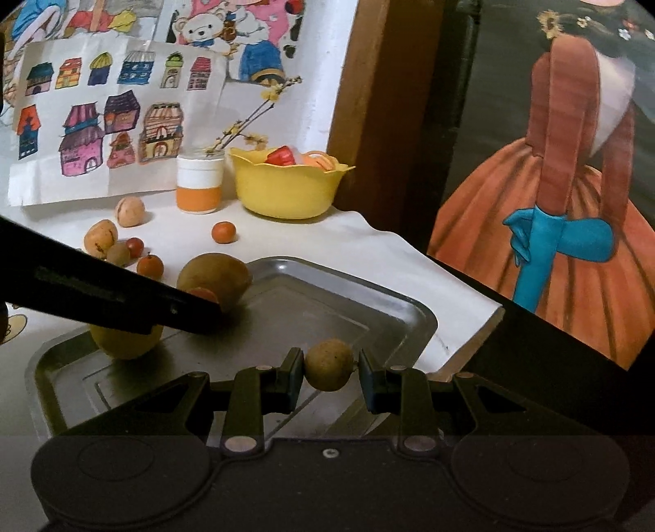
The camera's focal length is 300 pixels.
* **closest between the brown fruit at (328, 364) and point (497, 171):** the brown fruit at (328, 364)
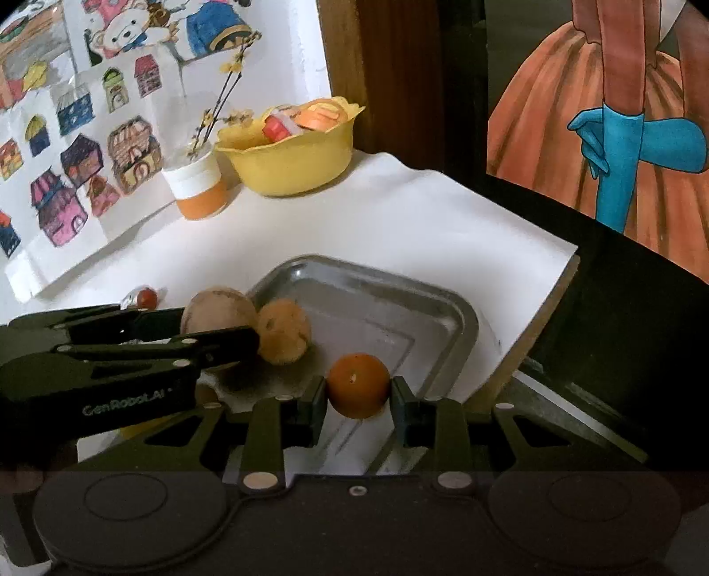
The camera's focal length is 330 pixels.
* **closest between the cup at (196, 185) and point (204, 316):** point (204, 316)
